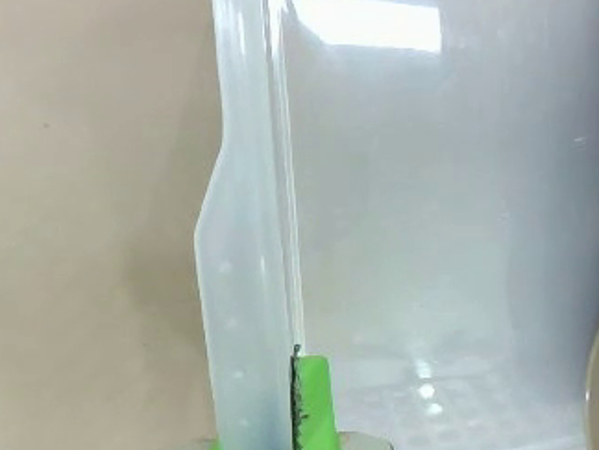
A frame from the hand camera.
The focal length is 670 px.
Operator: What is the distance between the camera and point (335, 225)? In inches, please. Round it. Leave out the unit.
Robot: 8
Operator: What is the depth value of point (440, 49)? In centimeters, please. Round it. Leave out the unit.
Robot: 18
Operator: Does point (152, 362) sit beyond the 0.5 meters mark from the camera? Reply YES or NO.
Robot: NO.
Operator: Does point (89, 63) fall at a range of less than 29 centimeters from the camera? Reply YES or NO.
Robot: YES.
